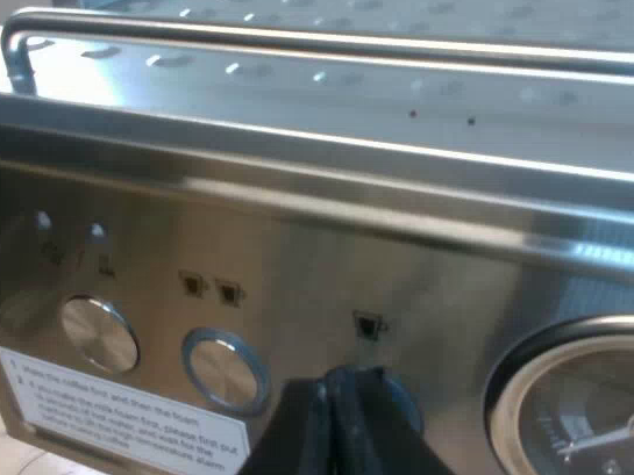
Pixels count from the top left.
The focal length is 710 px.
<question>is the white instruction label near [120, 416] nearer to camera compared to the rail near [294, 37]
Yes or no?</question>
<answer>no</answer>
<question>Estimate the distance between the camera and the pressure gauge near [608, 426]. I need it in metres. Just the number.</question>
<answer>0.108</answer>
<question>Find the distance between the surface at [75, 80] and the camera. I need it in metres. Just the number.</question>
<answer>0.133</answer>
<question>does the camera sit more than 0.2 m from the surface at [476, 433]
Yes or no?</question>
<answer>no</answer>
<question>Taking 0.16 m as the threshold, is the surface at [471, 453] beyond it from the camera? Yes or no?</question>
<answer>no</answer>
